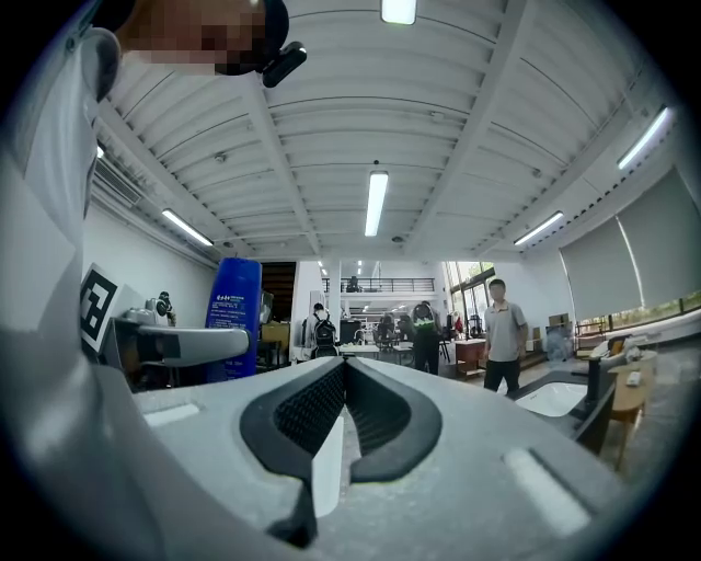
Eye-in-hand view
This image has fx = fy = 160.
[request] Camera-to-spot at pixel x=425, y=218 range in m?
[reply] 2.31m
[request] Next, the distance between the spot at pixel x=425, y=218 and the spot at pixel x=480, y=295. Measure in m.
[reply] 4.76m
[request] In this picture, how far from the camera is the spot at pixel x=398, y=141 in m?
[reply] 1.35m
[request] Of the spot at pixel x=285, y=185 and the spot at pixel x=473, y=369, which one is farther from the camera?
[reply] The spot at pixel x=473, y=369
